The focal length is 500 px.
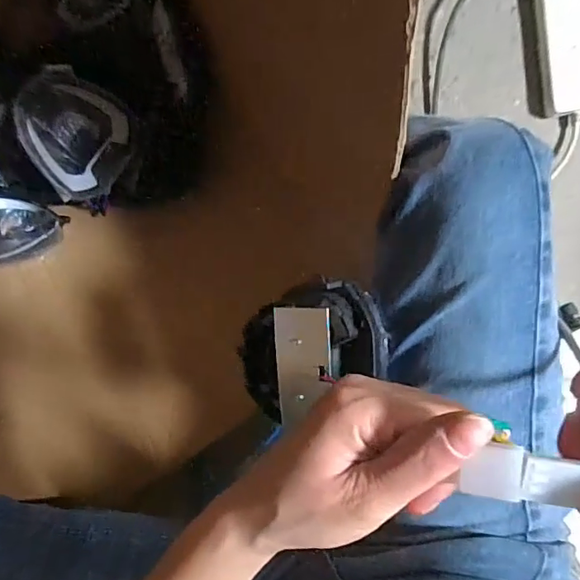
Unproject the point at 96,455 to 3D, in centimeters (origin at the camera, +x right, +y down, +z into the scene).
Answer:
(-21.7, 18.6, 51.8)

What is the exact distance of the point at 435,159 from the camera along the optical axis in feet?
1.160

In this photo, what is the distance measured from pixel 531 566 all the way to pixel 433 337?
0.579ft

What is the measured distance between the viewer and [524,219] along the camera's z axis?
1.095 ft

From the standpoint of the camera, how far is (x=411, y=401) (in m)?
0.179

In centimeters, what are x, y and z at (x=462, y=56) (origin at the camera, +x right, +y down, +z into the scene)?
(23.0, -31.0, 77.3)

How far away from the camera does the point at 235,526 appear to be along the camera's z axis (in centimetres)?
19.3

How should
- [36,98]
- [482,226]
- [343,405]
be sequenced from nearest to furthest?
[343,405]
[482,226]
[36,98]

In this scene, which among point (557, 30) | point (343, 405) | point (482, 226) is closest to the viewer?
point (343, 405)

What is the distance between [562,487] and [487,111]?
27.87 inches

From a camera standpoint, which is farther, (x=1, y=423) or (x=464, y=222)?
(x=1, y=423)

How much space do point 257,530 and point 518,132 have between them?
0.293 meters

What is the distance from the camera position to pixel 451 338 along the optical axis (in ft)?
1.143

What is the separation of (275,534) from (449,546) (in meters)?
0.231

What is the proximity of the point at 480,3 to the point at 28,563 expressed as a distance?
86.8 cm

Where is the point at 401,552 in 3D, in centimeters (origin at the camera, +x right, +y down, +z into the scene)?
(8.3, 19.5, 35.4)

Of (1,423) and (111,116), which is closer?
(1,423)

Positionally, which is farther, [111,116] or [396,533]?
[111,116]

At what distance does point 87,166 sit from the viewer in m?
0.629

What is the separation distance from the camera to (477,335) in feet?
1.123

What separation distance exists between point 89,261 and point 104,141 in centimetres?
17.3

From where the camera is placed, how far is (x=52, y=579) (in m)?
0.400

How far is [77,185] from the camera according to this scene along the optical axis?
2.084 feet
